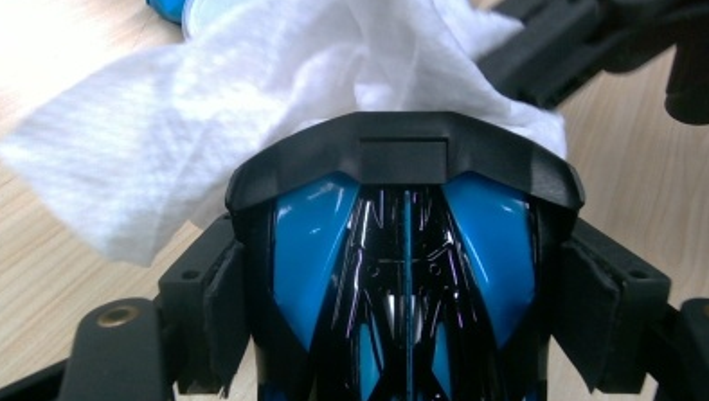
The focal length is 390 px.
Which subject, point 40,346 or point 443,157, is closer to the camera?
point 443,157

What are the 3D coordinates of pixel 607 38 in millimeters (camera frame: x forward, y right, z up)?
(85, 55, 36)

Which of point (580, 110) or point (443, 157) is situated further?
point (580, 110)

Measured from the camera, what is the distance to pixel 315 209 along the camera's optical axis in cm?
7.6

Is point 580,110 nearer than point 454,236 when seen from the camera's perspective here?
No

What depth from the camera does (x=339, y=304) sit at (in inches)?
2.95

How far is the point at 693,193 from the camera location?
223 mm

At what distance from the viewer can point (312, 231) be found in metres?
0.076

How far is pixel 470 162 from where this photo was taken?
0.238ft

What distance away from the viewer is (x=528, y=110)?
0.088 metres

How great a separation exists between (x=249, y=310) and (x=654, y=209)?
9.03 inches

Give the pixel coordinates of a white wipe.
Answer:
(245, 105)

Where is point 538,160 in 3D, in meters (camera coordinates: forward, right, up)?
(0.075, 0.035, 0.008)

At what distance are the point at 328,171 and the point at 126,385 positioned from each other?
0.147 ft

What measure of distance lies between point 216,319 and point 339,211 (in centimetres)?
2.9

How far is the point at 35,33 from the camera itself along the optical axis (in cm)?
23.7

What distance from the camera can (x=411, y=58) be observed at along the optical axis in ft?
0.286
